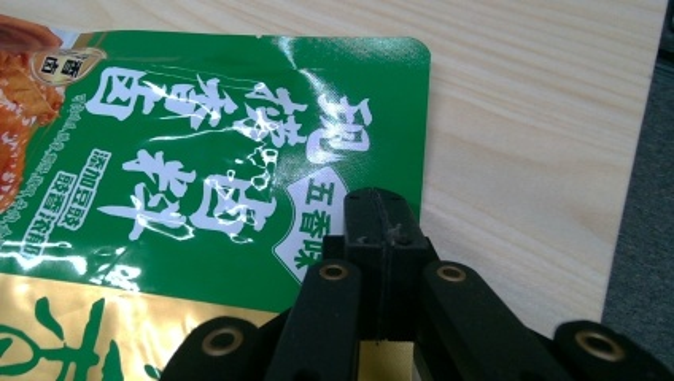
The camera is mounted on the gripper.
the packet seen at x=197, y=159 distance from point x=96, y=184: 4 cm
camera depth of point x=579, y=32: 16 cm
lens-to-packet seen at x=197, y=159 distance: 13 cm
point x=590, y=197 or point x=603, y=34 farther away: Point x=603, y=34
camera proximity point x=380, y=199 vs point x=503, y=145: Point x=380, y=199
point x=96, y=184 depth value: 13 cm
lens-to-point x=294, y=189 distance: 13 cm
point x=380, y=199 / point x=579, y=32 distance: 14 cm
